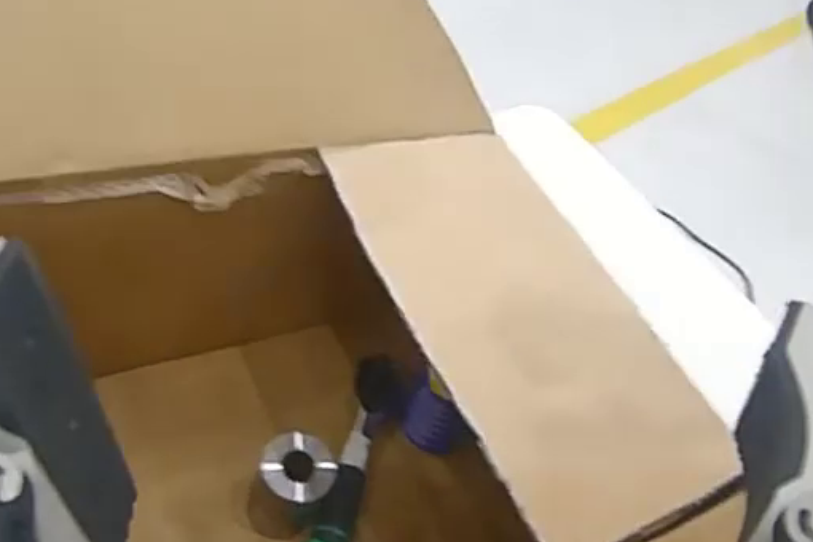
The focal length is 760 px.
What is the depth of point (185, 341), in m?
0.453
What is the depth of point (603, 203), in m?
0.712
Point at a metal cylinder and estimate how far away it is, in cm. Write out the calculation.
Position in the image: (297, 467)
Endpoints: (258, 532), (316, 437)
Size in pixels = √((316 - 258)² + (532 - 437)²) = 111 px
Physical size ≈ 6.0 cm
Depth = focal length · physical size / size in pixels = 760 · 6.0 / 111 = 41.1 cm
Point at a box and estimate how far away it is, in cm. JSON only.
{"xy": [255, 180], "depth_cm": 38.2}
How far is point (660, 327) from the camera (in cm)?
62.3
